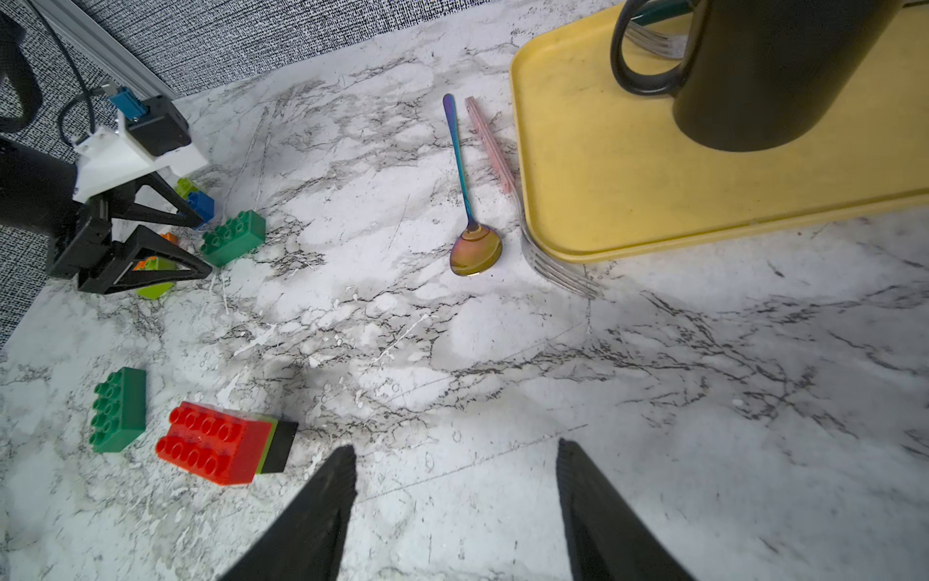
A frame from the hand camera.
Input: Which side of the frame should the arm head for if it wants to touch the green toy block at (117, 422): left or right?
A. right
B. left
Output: B. left
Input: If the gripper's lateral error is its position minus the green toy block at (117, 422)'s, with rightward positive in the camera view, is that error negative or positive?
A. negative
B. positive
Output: B. positive
